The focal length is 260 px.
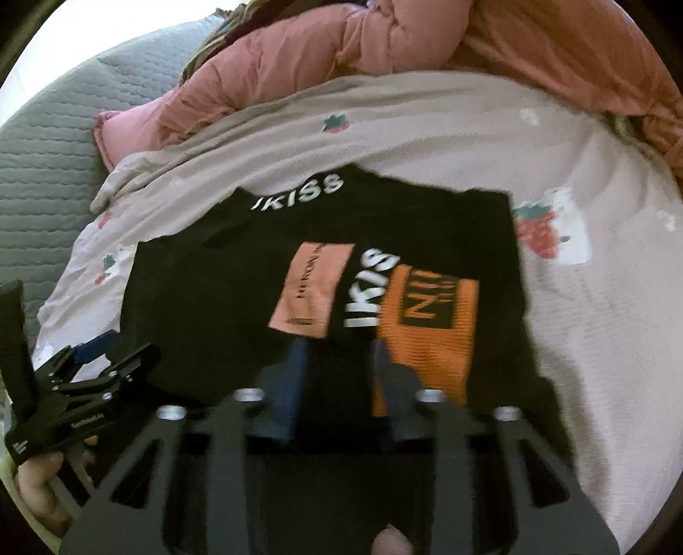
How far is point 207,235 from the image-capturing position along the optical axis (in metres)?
0.246

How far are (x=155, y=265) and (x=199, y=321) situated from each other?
127 millimetres

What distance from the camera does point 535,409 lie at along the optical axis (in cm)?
9.2

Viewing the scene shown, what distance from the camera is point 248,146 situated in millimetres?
358

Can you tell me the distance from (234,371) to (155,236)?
0.917ft

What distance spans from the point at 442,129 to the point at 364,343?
26.9 centimetres

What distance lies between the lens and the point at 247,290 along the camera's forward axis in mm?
186

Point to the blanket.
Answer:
(598, 342)

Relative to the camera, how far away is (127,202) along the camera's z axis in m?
0.432

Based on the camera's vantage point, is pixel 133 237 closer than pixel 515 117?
No

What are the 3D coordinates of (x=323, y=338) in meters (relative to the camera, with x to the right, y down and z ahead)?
(-0.009, 0.032, 0.144)

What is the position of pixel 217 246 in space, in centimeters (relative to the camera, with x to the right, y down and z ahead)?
(-11.8, -3.3, 23.4)

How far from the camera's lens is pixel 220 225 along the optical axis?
24.9cm

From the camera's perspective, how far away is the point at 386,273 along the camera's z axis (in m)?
0.154

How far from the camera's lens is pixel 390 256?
16.0 cm

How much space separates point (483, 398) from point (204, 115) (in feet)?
1.911

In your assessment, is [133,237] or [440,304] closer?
[440,304]

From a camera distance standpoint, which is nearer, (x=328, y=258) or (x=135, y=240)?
(x=328, y=258)
